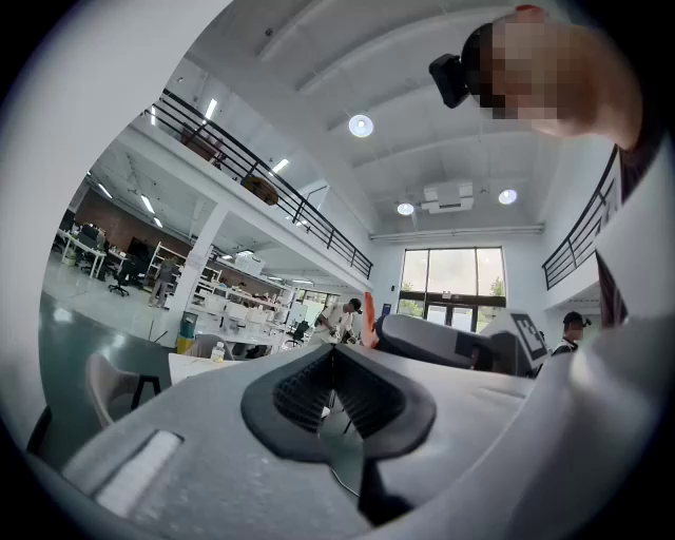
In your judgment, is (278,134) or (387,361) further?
(278,134)

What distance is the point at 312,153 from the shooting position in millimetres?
3745

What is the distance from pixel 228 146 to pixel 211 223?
1.577 metres

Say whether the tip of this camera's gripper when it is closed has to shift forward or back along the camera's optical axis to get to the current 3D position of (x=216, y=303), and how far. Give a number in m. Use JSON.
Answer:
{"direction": "forward", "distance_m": 2.174}

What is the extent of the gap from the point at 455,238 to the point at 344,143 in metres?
4.756

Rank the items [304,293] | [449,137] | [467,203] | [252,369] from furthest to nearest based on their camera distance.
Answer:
[304,293] > [467,203] > [449,137] > [252,369]

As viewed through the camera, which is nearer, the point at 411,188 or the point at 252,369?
the point at 252,369

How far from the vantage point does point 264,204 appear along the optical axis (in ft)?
8.745

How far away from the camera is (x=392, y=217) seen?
20.225 ft

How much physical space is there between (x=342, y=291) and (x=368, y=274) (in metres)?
1.262

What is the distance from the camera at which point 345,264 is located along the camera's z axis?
15.213 feet

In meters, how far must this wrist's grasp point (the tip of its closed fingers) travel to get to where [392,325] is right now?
0.047

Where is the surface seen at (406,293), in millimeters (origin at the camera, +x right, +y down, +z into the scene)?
(2565, 923, 5334)

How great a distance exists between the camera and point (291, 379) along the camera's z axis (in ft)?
0.216

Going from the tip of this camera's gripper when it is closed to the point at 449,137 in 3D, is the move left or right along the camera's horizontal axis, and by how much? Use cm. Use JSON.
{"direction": "right", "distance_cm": 285.7}

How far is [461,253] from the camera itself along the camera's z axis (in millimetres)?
4787

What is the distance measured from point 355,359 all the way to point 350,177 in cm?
575.1

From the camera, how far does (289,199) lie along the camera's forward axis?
3632mm

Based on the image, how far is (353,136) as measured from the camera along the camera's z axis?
11.780 ft

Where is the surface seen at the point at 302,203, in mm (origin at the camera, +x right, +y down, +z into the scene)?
(-784, -1582, 3675)

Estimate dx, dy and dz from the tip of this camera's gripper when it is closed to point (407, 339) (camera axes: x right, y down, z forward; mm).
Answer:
(52, 5, 8)

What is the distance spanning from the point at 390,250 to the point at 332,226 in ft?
9.532

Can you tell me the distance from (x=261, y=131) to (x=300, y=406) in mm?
5130

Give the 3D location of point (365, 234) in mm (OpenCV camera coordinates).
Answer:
(1223, -1314, 6134)

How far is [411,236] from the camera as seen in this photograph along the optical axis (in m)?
5.395

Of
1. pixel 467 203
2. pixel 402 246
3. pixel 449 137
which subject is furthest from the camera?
pixel 402 246
